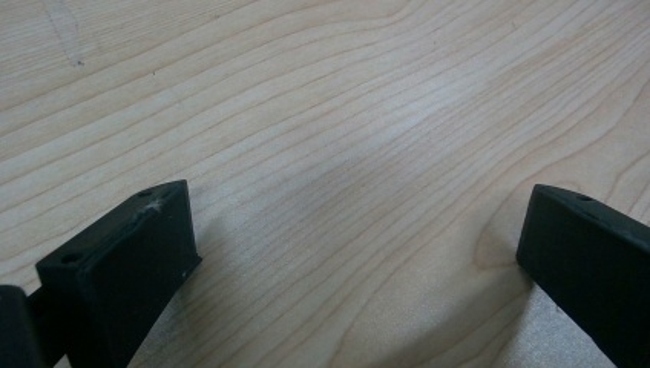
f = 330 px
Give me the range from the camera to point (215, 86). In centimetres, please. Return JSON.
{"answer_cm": 13}
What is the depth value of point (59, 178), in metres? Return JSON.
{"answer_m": 0.12}
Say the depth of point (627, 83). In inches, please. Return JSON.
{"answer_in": 6}
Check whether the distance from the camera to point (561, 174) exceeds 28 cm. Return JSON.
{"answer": false}
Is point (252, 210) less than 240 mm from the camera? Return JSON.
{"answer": true}
